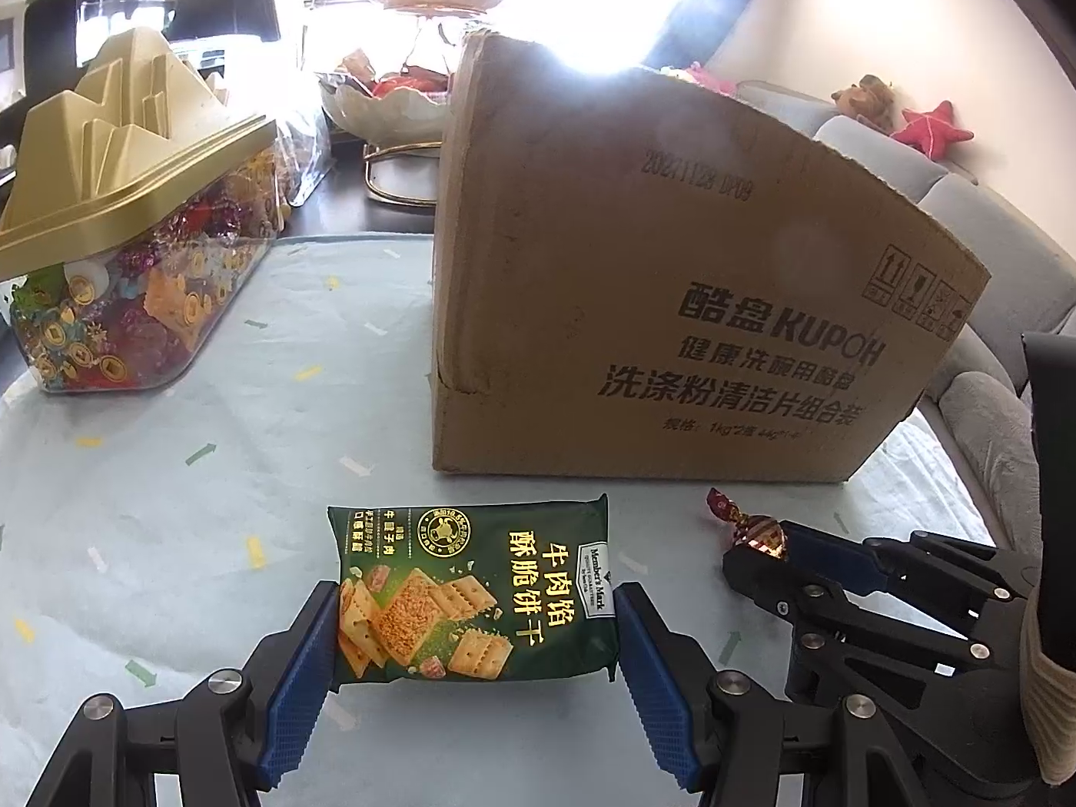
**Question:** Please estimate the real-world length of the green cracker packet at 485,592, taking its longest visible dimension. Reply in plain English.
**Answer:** 0.067 meters end to end.

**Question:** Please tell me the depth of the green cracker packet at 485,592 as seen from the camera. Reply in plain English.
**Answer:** 0.114 meters.

